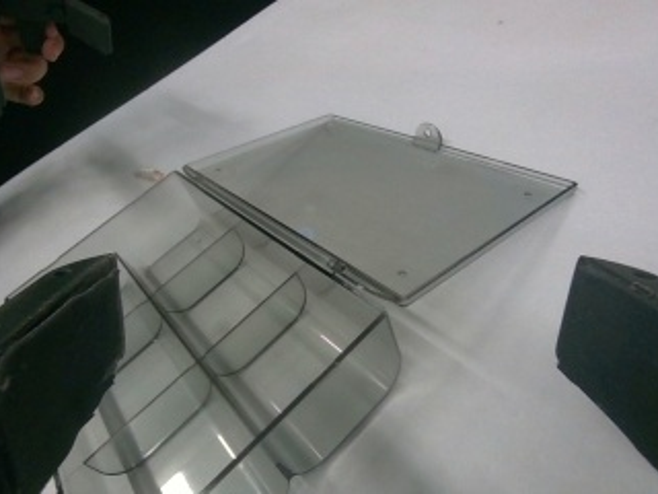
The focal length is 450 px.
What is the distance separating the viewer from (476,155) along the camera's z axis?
10.44 inches

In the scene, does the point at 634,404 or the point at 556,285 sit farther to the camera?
the point at 556,285

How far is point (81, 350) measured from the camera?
0.07 m

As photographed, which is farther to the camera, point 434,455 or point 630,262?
point 630,262

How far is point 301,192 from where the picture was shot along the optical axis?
293mm

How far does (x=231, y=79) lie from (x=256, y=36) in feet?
0.33

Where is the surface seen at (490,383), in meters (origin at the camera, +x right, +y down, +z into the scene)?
(0.060, 0.052, 0.174)

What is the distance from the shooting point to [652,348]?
0.07 meters

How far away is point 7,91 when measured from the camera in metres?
0.33

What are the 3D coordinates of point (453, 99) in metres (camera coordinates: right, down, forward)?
(0.084, -0.101, 0.313)

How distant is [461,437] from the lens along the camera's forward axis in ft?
0.54

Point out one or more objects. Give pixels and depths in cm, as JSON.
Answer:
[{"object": "box", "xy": [249, 338], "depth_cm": 22.1}]

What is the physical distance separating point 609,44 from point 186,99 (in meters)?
0.38

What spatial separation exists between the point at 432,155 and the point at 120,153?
0.32 m

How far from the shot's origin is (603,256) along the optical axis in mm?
197

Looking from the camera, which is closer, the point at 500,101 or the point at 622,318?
the point at 622,318

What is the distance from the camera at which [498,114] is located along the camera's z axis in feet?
0.94

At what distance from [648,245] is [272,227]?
0.16 meters
